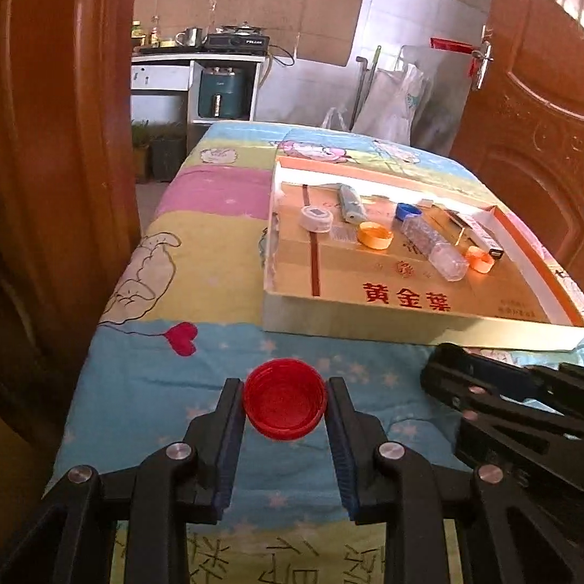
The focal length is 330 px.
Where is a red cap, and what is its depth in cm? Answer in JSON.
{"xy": [284, 393], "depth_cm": 11.9}
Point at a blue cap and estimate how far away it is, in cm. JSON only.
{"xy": [402, 210], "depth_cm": 33.3}
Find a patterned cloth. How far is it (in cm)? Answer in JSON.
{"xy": [284, 557], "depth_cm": 11.3}
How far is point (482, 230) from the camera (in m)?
0.344
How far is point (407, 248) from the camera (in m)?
0.290
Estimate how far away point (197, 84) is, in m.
1.384
